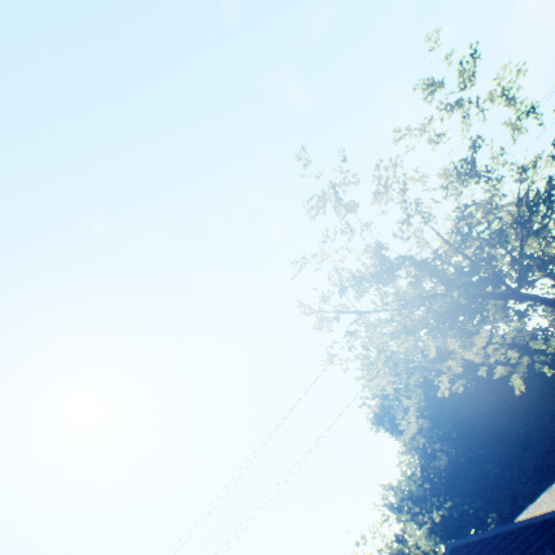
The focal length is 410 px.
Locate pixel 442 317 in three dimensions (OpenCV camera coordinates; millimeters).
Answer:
(7448, 1962, 19104)

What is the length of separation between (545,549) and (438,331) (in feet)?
29.7

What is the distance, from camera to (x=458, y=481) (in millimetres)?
34672

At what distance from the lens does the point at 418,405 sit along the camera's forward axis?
3648cm

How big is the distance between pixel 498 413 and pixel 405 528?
30902mm

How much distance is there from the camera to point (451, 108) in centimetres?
1745

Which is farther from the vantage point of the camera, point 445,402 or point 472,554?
point 445,402

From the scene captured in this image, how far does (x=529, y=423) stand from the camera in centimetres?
3659

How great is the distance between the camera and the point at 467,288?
16350 mm

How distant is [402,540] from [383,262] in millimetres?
56517

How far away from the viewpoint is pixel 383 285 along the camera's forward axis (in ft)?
66.5

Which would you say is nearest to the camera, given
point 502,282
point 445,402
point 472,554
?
point 472,554

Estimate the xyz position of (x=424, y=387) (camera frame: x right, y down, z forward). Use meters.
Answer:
(13.82, 10.64, 38.80)

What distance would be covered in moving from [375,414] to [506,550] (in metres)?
31.6

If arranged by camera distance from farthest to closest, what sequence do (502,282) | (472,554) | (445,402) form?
(445,402) > (502,282) > (472,554)

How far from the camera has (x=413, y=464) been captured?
3884 centimetres

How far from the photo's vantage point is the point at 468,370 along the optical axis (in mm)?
44709

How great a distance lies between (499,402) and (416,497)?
13726mm

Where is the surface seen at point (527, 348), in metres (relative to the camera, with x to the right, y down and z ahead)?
(27.35, 8.18, 46.31)

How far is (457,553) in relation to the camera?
1608cm

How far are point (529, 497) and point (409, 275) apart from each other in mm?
27207
